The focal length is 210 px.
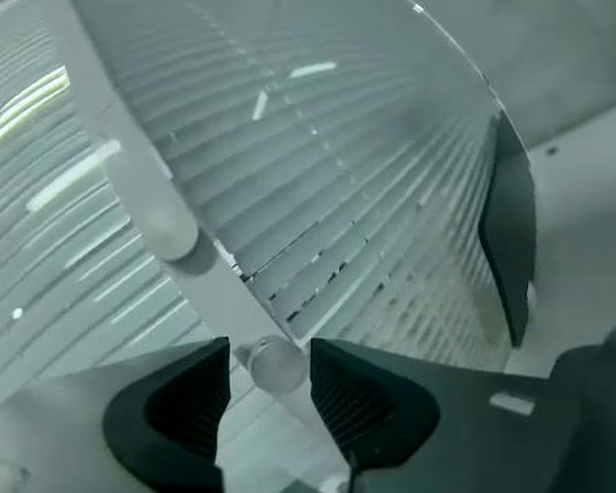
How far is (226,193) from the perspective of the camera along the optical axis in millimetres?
136

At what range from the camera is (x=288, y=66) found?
0.634 ft

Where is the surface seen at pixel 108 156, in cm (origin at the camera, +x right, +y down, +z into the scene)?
(-11.6, -5.3, 8.7)

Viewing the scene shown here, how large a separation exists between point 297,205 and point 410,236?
4.80 inches

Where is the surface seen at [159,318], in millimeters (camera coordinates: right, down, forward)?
(-84, 43, 102)

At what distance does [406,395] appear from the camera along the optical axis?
51 mm

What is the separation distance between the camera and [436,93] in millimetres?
347

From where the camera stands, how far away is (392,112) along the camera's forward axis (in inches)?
9.82

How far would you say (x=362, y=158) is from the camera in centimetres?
20.2

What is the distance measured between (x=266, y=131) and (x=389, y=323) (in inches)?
7.50

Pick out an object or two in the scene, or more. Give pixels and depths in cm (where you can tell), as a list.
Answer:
- white window post (121, 117)
- small translucent pull knob (277, 363): 9.5 cm

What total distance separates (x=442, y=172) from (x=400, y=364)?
0.933ft

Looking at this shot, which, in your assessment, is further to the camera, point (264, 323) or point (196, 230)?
point (264, 323)

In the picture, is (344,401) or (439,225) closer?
(344,401)

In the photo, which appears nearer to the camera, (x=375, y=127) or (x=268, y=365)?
(x=268, y=365)

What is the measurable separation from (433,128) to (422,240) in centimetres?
20.6

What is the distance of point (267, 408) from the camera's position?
4.70 inches

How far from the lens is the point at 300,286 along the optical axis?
14.7 centimetres
